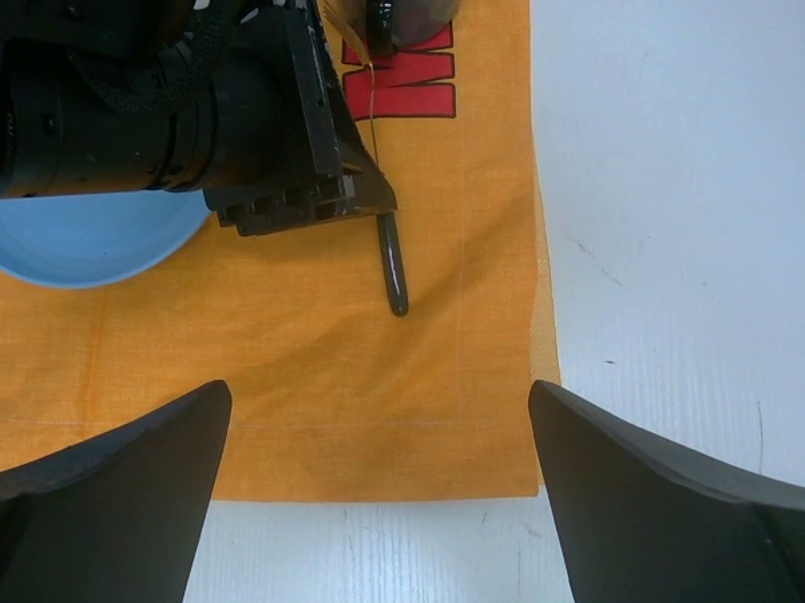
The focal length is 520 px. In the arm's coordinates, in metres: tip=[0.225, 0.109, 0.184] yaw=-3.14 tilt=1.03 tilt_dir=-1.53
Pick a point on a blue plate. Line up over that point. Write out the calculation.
Blue plate: at (58, 241)
Spot straight below the gripper: (396, 396)
Offset right in the image ≈ -0.223 m
Offset up in the image ≈ 0.101 m
Image right, in the arm's axes = (cos(yaw), sin(yaw)) = (cos(-3.14), sin(-3.14)) = (-1.000, -0.002)
Image up, in the arm's axes = (-sin(yaw), cos(yaw)) = (0.002, -1.000)
Move = offset right × image right + offset up × image up = -0.223 × (-1.000, -0.002) + 0.101 × (0.002, -1.000) = (0.223, -0.101) m
Goal = tip + move = (0.225, 0.109) + (0.223, -0.101) = (0.448, 0.008) m
Length of the move = √(0.223² + (-0.101)²) = 0.245 m
Lined up already (within 0.02 m)? 0.245 ≥ 0.02, so no
